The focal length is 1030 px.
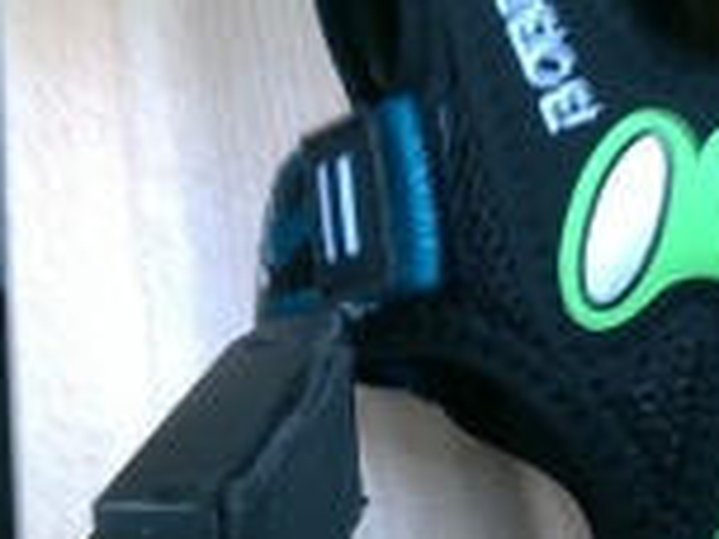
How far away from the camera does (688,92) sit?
0.102 metres

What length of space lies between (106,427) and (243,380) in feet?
0.292

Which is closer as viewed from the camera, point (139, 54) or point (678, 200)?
point (678, 200)

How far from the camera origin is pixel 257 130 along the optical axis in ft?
0.618

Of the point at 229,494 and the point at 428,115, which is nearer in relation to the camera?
the point at 229,494

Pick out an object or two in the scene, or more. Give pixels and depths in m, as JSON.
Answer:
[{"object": "black sandal", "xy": [688, 210], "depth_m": 0.099}]

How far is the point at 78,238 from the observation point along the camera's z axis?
0.603ft

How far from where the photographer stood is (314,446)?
8.4 cm

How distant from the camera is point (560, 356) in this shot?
0.330 feet

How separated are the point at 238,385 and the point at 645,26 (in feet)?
0.185

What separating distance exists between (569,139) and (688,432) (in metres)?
0.032

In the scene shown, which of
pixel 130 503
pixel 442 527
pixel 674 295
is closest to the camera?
pixel 130 503

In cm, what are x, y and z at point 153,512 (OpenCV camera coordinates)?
(-1.2, 1.5, 6.8)

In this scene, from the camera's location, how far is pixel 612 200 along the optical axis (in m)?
0.100

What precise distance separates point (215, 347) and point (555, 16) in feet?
0.289

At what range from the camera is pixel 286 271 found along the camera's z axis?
104 millimetres

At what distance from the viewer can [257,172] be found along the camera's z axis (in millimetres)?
185

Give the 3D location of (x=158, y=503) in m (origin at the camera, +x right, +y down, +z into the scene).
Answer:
(-0.012, 0.015, 0.068)
